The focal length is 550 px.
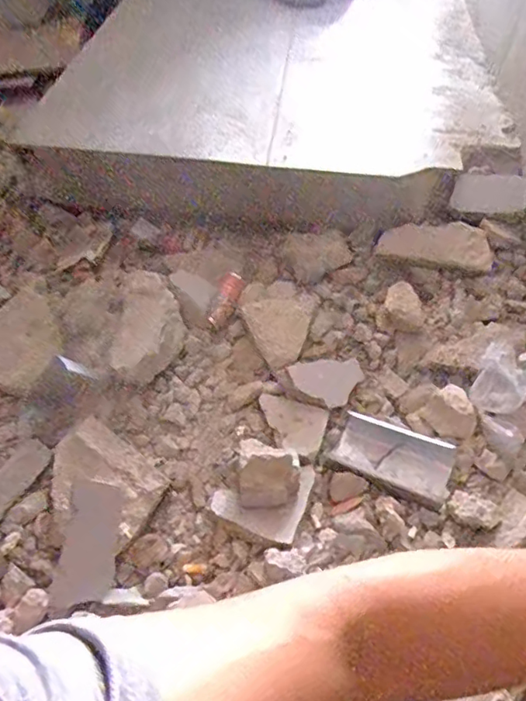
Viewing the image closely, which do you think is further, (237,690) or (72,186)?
(72,186)

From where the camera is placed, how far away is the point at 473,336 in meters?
0.76

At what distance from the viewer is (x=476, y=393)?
2.328 ft

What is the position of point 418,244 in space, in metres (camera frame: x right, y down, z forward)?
(0.239, -0.163, 0.848)

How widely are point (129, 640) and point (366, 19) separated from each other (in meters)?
1.05

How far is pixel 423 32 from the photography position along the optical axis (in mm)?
1019

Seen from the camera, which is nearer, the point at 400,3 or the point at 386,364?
the point at 386,364

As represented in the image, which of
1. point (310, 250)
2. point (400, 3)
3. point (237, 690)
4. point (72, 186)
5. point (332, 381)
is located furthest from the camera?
point (400, 3)

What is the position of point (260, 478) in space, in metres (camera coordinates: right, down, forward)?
(-0.003, 0.143, 0.614)

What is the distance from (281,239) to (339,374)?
0.785ft

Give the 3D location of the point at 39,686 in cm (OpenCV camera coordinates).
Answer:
(-7.5, 11.3, 18.5)

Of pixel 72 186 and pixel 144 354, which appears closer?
pixel 72 186

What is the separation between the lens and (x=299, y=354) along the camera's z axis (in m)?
0.77

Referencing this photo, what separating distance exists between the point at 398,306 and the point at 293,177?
0.809 feet

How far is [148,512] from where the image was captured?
2.087 feet

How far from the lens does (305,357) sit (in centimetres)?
76.5

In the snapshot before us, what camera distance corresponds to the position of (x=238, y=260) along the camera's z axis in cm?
84.1

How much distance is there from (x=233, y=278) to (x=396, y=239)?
0.26 meters

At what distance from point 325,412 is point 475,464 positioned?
0.632 ft

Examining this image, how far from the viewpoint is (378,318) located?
806mm

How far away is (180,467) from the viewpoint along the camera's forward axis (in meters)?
0.68

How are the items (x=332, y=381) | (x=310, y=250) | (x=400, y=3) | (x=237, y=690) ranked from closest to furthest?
(x=237, y=690)
(x=332, y=381)
(x=310, y=250)
(x=400, y=3)

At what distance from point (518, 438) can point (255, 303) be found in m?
0.40
